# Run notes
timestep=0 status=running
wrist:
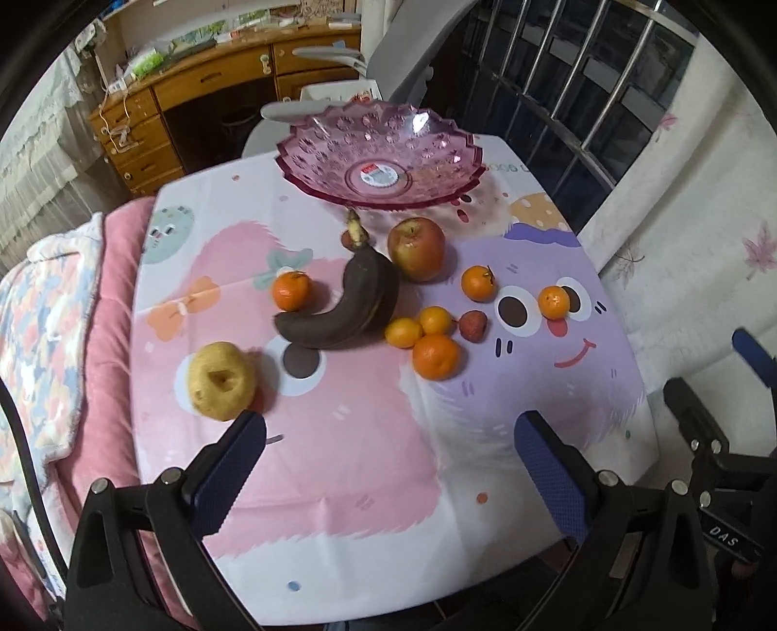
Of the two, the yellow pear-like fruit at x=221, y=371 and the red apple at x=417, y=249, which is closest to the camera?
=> Between the yellow pear-like fruit at x=221, y=371 and the red apple at x=417, y=249, the lens is nearest to the yellow pear-like fruit.
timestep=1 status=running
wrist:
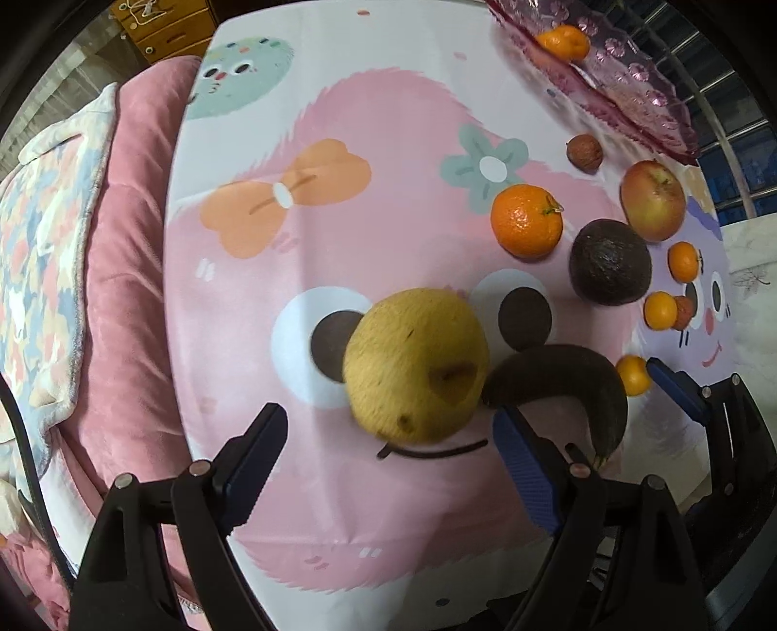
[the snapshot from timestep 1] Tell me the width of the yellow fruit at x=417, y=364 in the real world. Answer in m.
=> A gripper closing on the yellow fruit at x=417, y=364 needs an opening of about 0.063 m.
